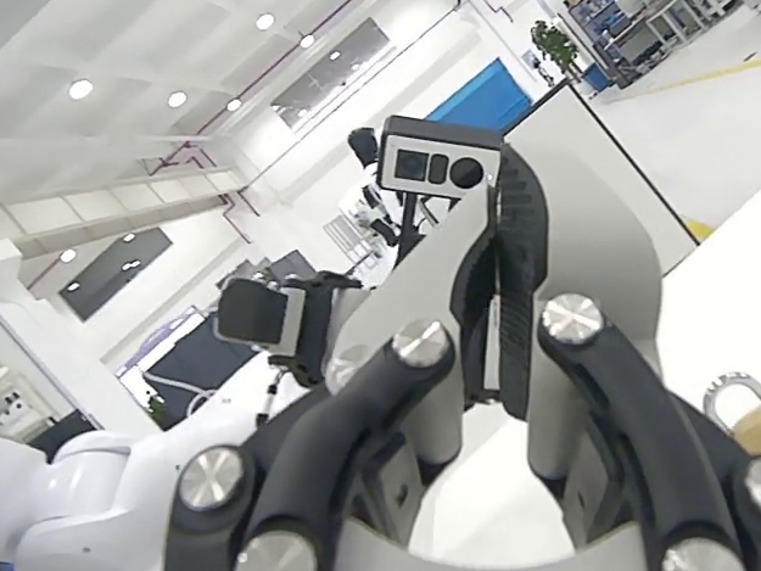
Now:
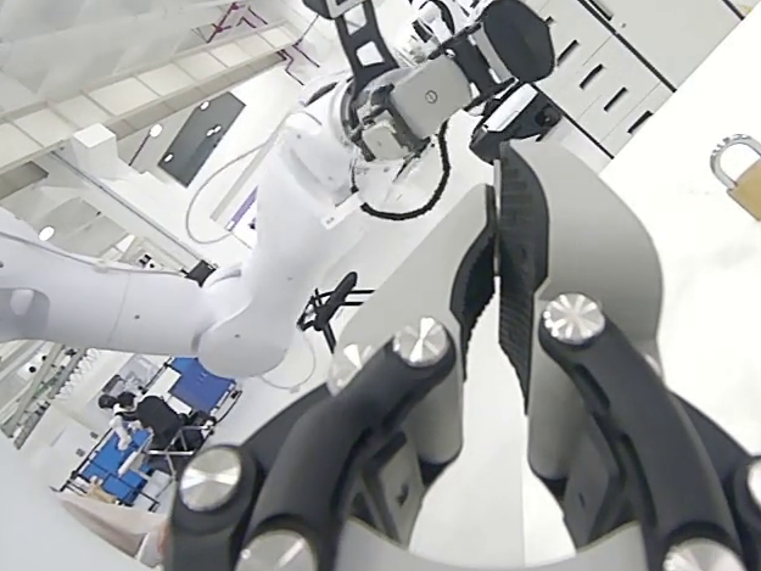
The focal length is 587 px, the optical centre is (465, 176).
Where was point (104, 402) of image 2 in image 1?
out of view
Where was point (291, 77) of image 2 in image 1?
[228, 222]
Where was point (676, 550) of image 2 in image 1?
on the gripper
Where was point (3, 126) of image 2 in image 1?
out of view
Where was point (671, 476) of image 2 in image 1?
on the gripper
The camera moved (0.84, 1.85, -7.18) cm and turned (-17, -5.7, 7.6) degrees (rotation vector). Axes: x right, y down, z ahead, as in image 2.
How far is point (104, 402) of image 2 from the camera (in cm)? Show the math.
Same point in image 1: out of view, so can't triangulate
Estimated depth ≈ 449.6 cm
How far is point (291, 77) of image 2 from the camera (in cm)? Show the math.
Same point in image 1: (228, 222)
Lens distortion: small
Without the rotation = (228, 222) rotated by (17, 5.7, -7.6) degrees = (287, 74)
Parallax in x = 287 - 291 = -4 px, too small to triangulate
Estimated depth ≈ 608.8 cm
